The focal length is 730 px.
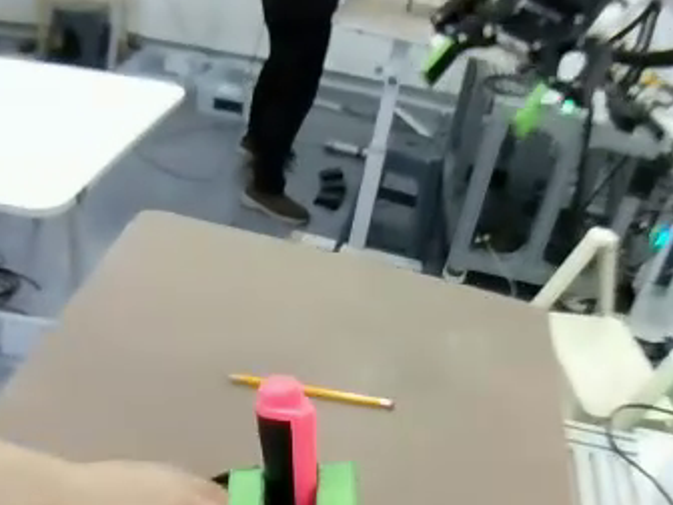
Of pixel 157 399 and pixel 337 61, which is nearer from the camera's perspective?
pixel 157 399

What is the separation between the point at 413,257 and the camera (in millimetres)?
2865

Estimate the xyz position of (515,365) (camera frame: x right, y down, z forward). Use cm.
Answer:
(22.5, 13.9, 88.4)

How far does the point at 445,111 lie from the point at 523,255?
2040 mm

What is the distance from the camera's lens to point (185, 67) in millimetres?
4257

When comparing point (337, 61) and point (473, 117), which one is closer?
point (473, 117)

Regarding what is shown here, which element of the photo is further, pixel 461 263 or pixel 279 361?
pixel 461 263

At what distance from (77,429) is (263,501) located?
0.585 meters

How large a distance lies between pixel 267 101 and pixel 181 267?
1959 millimetres

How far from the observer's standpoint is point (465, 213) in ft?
8.593

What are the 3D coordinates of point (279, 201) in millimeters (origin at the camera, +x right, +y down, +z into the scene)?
(-239, -217, 3063)

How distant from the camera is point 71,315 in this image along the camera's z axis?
0.795 m

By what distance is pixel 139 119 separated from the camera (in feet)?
4.289

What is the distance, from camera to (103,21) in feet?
13.118

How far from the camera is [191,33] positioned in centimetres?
455.3

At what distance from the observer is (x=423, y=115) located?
441.1 centimetres

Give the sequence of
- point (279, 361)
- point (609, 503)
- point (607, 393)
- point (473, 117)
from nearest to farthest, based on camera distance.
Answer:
point (279, 361) < point (609, 503) < point (607, 393) < point (473, 117)

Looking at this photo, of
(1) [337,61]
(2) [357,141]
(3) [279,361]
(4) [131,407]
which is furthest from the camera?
(1) [337,61]

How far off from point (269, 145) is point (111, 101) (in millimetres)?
1557

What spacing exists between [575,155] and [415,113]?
199.2 cm

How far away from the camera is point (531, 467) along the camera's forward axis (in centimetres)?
73.5

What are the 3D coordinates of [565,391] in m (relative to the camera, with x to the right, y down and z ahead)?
(0.413, 0.242, 1.240)

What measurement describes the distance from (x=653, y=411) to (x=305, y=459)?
1.113 meters
